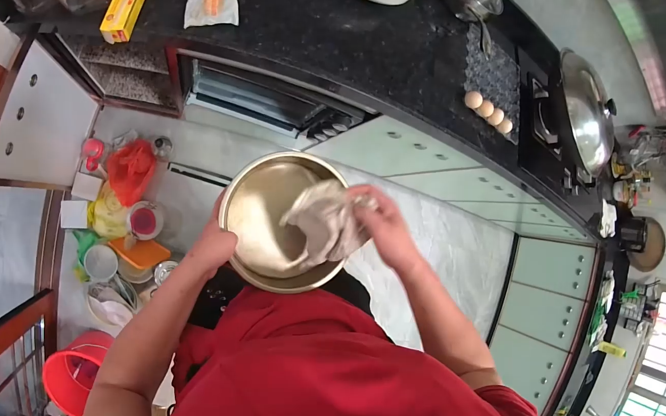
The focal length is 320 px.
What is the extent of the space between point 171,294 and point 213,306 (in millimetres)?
105

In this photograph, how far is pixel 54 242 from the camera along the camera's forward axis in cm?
94.1

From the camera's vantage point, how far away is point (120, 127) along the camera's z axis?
40.67 inches

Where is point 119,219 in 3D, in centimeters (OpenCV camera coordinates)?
(-78.6, 3.1, 97.7)

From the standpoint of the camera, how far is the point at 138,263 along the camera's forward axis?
942mm

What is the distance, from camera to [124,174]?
3.169 feet

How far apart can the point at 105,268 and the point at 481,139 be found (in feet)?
4.232

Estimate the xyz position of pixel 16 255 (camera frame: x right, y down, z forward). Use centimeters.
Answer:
(-138.8, 18.5, 85.2)

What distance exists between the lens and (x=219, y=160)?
1.271 meters

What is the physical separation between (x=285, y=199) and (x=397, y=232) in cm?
21.2

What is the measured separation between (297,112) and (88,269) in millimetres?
965

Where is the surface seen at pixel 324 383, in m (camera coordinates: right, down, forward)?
(-0.002, 0.124, 0.201)

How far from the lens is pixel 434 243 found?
1710 millimetres

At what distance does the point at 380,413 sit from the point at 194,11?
0.617 meters

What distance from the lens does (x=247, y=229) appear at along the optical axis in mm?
517

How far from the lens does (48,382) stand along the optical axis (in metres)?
0.683

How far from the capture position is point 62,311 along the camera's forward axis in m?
0.939

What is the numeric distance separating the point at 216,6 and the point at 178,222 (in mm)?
920
